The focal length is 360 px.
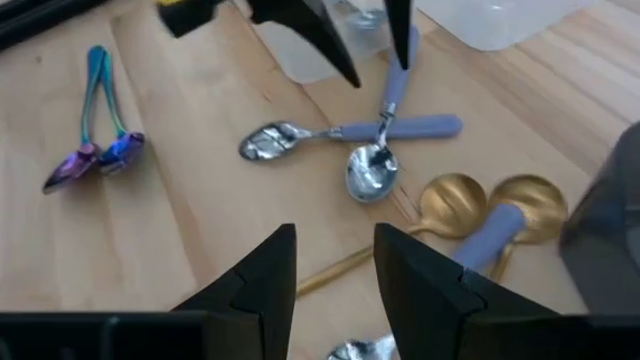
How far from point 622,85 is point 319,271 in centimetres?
25.6

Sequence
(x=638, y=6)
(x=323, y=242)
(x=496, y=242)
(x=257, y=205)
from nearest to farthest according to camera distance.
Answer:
(x=496, y=242), (x=323, y=242), (x=257, y=205), (x=638, y=6)

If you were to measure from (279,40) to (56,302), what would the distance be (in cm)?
28.7

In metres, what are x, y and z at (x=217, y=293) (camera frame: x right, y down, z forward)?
(-0.018, 0.020, 0.063)

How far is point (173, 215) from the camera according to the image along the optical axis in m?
0.268

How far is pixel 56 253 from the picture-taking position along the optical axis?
265 millimetres

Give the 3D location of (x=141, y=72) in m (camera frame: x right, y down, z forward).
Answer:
(-0.185, -0.112, 0.364)

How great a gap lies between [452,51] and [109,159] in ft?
0.976

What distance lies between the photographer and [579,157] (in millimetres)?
244

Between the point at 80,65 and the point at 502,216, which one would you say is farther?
the point at 80,65

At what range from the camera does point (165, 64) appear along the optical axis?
365 mm

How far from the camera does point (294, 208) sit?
0.840 ft

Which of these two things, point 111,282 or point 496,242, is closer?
point 496,242

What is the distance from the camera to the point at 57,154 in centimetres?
32.0

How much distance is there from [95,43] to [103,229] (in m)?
0.260

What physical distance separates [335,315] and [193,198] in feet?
0.452

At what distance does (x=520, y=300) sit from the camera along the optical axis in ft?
0.211

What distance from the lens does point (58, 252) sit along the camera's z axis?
0.265m

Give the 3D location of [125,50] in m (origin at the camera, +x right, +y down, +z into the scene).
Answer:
(-0.216, -0.144, 0.389)

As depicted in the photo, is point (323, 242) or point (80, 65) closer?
point (323, 242)

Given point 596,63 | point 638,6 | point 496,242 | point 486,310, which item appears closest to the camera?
point 486,310

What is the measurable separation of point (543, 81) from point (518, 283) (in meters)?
0.162

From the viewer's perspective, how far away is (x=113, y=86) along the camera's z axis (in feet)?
1.178
